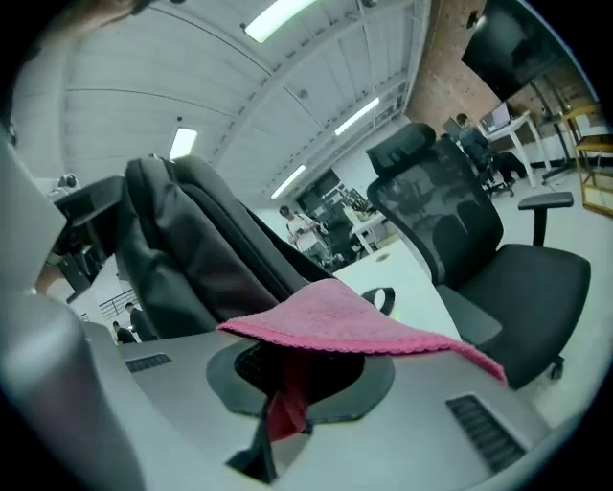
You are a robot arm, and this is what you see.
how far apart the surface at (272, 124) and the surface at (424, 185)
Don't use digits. two hundred sixty centimetres
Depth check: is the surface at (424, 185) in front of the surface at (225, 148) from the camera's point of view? yes
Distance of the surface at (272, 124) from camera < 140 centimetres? no
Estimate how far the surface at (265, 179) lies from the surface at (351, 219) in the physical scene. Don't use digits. two hundred eighty-five centimetres
